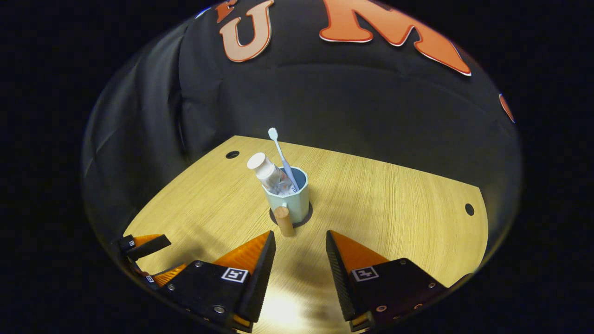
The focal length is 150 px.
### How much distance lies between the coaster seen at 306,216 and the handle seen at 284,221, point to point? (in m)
approximately 0.099 meters

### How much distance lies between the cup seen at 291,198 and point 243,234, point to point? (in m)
approximately 0.157 meters

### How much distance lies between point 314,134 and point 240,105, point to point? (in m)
approximately 0.322 meters

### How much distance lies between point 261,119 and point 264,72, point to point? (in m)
approximately 0.202 meters

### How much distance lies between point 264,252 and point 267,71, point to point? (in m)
approximately 0.483 meters

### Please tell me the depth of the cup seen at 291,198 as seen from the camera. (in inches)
approximately 8.7 inches

